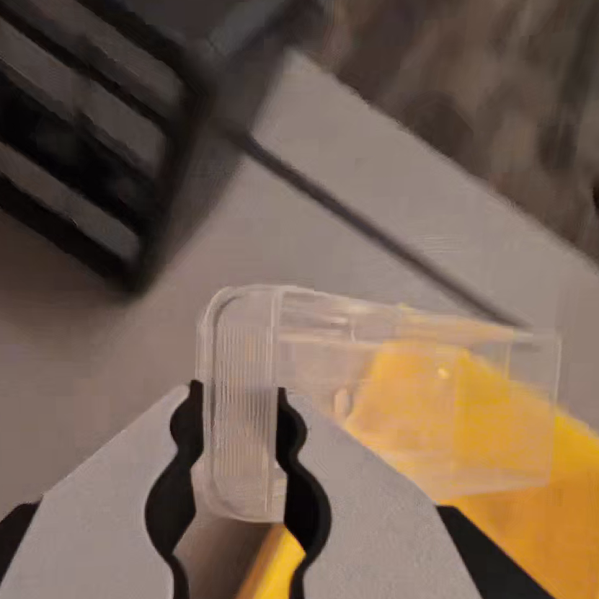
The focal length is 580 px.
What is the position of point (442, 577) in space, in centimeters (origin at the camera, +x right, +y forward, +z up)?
(2.0, 7.6, -3.9)

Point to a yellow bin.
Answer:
(530, 502)

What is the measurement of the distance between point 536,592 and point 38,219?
1.489ft

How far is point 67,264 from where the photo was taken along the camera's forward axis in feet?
1.511

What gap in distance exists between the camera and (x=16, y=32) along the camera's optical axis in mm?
356

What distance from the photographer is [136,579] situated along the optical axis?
72 millimetres

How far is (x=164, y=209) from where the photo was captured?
385 mm

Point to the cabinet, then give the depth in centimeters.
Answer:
(6, 105), 40.5 centimeters

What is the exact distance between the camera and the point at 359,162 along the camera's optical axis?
2.202 ft

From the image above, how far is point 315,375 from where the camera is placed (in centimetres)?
19.1

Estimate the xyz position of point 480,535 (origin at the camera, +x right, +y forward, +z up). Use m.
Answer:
(0.028, 0.085, -0.037)

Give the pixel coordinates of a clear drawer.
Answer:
(380, 390)

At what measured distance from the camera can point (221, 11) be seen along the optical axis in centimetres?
33.3

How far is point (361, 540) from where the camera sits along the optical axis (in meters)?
0.082
